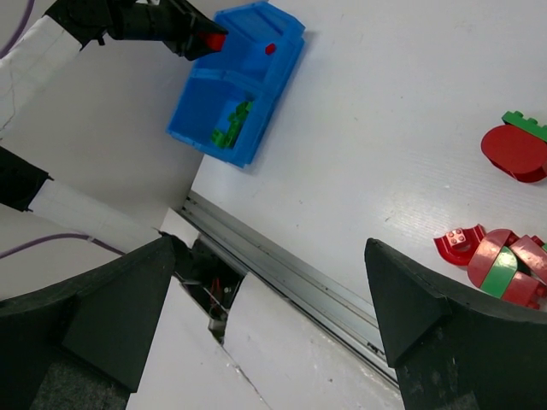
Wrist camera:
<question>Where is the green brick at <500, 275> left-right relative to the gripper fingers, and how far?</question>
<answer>Right 8.2 inches.</answer>
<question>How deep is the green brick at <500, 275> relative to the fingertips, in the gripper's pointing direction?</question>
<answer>2.6 inches.</answer>
